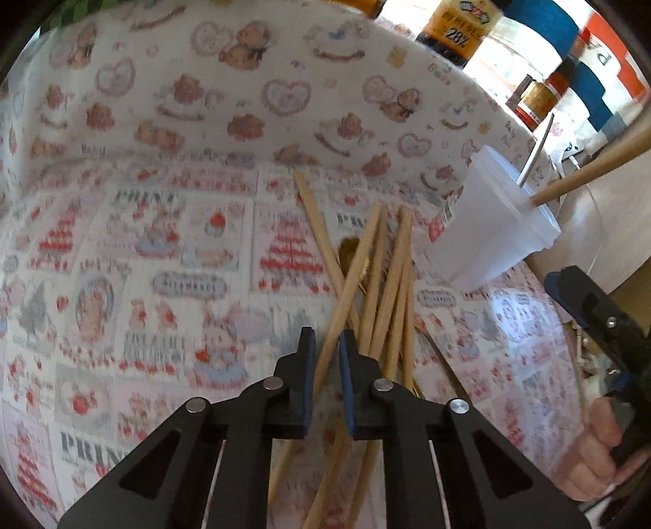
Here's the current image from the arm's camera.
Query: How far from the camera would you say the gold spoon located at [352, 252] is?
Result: Approx. 6.7 inches.
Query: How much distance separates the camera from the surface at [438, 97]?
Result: Approx. 6.4 inches.
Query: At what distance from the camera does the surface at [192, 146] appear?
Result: Approx. 6.7 inches.
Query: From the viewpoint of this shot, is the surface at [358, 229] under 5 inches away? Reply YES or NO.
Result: NO.
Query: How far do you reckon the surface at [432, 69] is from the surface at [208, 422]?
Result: Approx. 10.0 inches.
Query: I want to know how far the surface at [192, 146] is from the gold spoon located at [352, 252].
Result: Approx. 6.3 inches.
